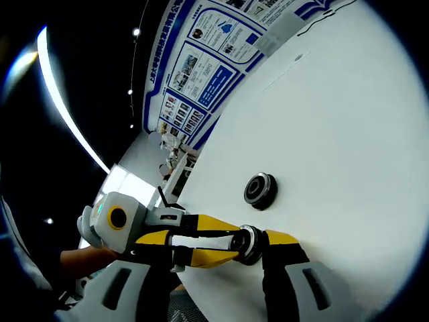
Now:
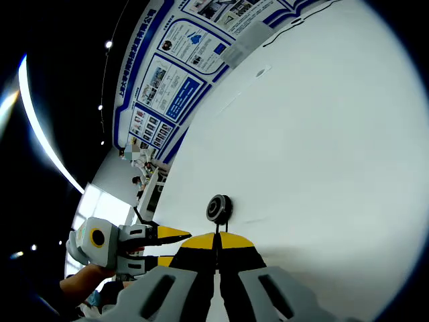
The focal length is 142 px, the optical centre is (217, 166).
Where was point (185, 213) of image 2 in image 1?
[215, 196]
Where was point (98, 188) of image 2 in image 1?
[124, 169]
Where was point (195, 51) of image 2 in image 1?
[227, 40]
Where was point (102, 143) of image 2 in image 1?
[131, 126]
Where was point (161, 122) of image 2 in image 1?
[192, 109]
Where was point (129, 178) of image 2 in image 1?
[156, 164]
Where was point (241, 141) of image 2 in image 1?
[285, 120]
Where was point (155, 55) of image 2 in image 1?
[185, 43]
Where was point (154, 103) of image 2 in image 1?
[186, 90]
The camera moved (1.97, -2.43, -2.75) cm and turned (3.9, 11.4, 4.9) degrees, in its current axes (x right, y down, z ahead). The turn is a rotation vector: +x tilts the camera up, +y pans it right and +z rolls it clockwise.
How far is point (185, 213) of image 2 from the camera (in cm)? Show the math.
Match in image 1: (215, 196)
Lens distortion: small
With the camera's turn undone = (215, 196) rotated by (-3.9, -11.4, -4.9) degrees = (189, 208)
Shift in y = 208 - 213 = -5 px, too small to triangulate
Estimated depth ≈ 32.7 cm
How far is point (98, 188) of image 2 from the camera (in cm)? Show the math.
Match in image 1: (124, 169)
Lens distortion: too large to triangulate
Estimated depth ≈ 303.5 cm
